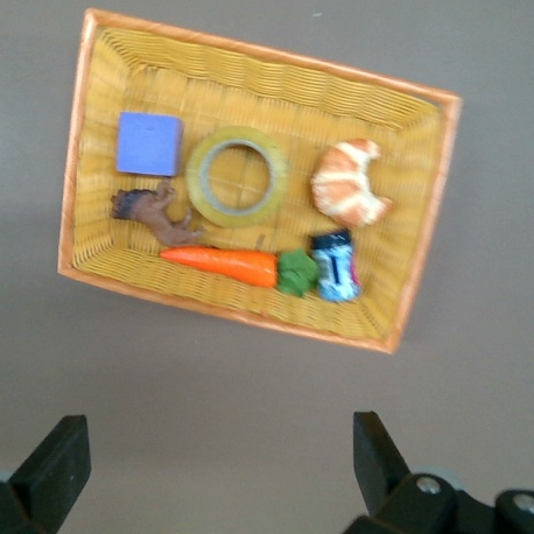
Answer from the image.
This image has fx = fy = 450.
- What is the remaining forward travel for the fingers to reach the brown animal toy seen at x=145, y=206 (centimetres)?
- 37.5 cm.
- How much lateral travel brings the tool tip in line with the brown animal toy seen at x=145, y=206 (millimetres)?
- Left: 111 mm.
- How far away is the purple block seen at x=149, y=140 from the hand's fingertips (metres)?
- 0.374 m.
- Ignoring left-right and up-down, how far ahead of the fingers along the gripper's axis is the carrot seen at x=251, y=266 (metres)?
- 0.369 m.
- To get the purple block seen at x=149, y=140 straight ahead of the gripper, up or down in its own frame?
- Up.
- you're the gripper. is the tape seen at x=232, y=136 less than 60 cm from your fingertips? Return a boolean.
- True
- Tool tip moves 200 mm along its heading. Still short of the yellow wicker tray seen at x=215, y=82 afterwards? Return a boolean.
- True
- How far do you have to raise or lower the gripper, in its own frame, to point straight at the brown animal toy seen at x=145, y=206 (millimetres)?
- Up: 74 mm.
